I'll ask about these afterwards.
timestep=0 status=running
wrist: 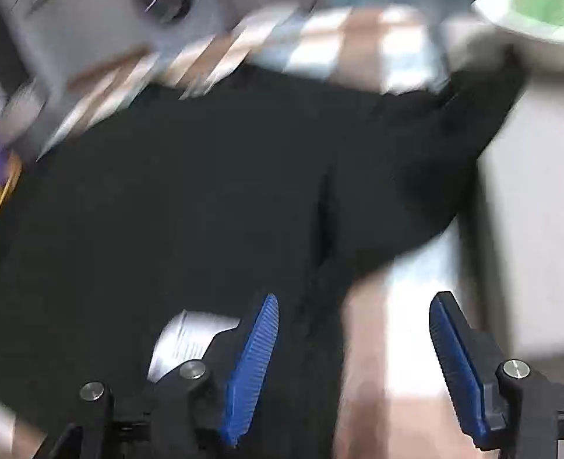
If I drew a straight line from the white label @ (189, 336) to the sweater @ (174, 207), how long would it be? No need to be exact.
14 centimetres

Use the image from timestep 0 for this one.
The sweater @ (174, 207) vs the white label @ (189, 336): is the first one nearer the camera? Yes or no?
no

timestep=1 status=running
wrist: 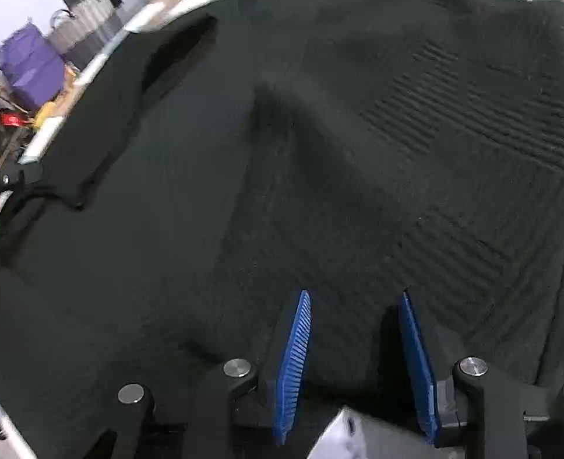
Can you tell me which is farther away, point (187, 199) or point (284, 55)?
point (284, 55)

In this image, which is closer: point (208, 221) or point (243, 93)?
point (208, 221)

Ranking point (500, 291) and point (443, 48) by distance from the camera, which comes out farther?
point (443, 48)

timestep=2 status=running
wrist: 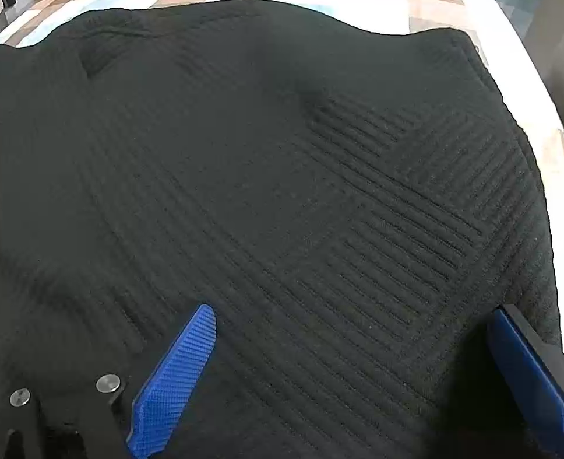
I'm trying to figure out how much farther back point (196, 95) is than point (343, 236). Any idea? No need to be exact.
5 centimetres

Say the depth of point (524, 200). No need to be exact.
13 centimetres

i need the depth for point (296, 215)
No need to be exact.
14 centimetres

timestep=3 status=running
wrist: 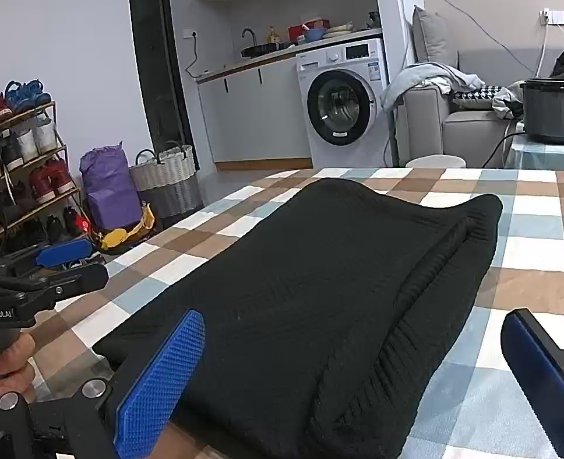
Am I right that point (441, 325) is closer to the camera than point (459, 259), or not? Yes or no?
yes

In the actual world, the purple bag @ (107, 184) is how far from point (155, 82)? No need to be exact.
171 centimetres

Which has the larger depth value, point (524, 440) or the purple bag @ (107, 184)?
the purple bag @ (107, 184)

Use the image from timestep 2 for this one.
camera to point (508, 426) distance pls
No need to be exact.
9 centimetres

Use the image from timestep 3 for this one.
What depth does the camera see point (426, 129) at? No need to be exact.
178 centimetres

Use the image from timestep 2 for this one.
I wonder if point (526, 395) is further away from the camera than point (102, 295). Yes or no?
no

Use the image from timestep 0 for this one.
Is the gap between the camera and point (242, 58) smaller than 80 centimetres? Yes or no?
yes

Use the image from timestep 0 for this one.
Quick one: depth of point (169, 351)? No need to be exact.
24 centimetres

